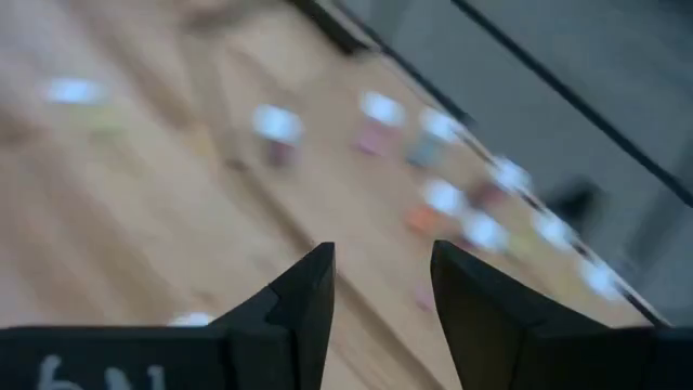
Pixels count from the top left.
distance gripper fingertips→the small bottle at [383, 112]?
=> 0.293 m.
